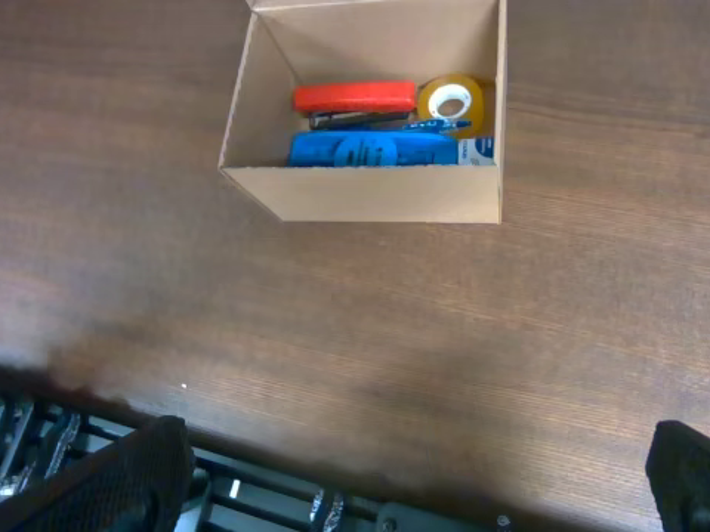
[request] Should the TCP slide left or right to align with the close tape roll? Tell me briefly.
[reply] My answer: right.
[request] Where is the close tape roll vertically relative to where my hand is pointing, in the wrist camera image? Tell me briefly.
[reply] 4 cm up.
[request] How far off is the close tape roll from whoever took this picture? Tell me briefly.
[reply] Estimated at 41 cm.
